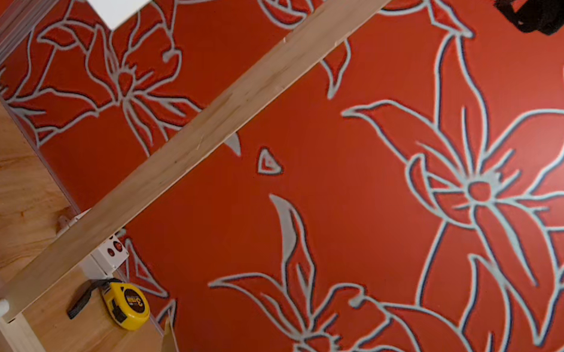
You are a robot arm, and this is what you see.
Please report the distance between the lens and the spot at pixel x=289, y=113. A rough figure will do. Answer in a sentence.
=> The camera sees the spot at pixel x=289, y=113 at a depth of 61 centimeters.
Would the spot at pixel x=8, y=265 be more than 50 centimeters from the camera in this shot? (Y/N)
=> N.
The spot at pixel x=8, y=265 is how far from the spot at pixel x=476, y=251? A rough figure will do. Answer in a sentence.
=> The spot at pixel x=476, y=251 and the spot at pixel x=8, y=265 are 59 centimeters apart.
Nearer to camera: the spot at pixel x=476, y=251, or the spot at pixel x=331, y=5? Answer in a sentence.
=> When the spot at pixel x=476, y=251 and the spot at pixel x=331, y=5 are compared by distance to the camera, the closer is the spot at pixel x=331, y=5.
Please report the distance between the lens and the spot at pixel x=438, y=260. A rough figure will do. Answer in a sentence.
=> Looking through the camera, the spot at pixel x=438, y=260 is about 62 centimeters away.
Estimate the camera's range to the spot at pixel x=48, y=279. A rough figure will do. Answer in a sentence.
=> From the lens, the spot at pixel x=48, y=279 is about 32 centimeters away.
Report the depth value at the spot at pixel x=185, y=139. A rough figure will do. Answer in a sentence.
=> From the viewpoint of this photo, the spot at pixel x=185, y=139 is 30 centimeters away.
